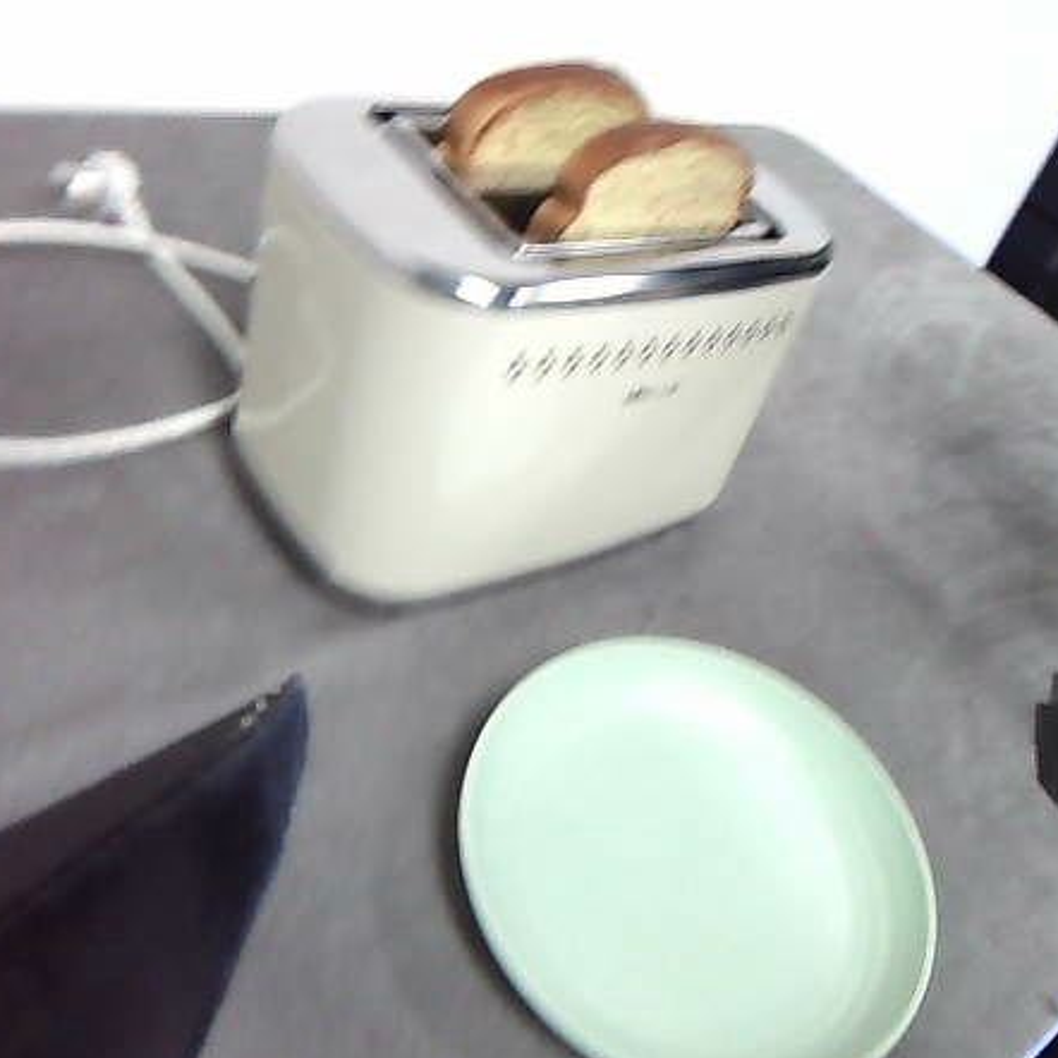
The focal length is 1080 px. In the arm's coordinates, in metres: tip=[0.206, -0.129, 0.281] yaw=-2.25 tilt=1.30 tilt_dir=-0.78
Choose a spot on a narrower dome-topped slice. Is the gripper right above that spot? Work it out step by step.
Narrower dome-topped slice: pixel (523, 128)
Spot straight below the gripper: below the picture
Gap right in the picture ≈ -0.045 m
Gap up in the picture ≈ 0.360 m
Picture right, in the arm's axes = (cos(yaw), sin(yaw)) = (cos(-2.25), sin(-2.25)) = (-0.628, -0.778)
Picture up, in the arm's axes = (-sin(yaw), cos(yaw)) = (0.778, -0.628)
Move = gap right × picture right + gap up × picture up = -0.045 × (-0.628, -0.778) + 0.360 × (0.778, -0.628) = (0.308, -0.191) m
Target = tip + move = (0.206, -0.129) + (0.308, -0.191) = (0.514, -0.320) m
Distance to move = √(0.308² + (-0.191)²) = 0.362 m
Lined up (within 0.02 m)? 0.362 ≥ 0.02, so no
